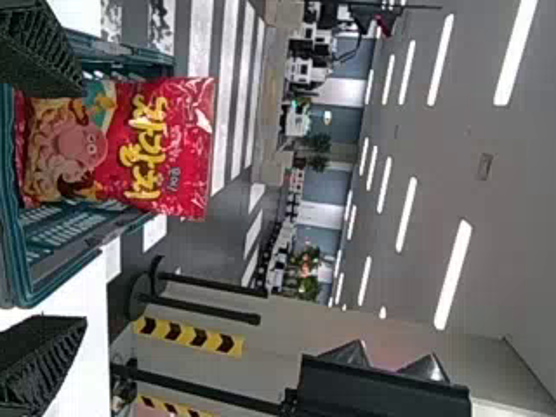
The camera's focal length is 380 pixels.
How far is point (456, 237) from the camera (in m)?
4.034
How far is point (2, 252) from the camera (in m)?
0.256
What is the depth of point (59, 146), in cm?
42.2
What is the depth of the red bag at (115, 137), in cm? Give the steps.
True size ~ 13.8 cm
Edge pixels: (115, 82), (115, 197)
Size in the image = 197 - 82 = 115 px
Distance from the camera = focal length * true size / size in the image = 380 * 13.8 / 115 = 45.6 cm
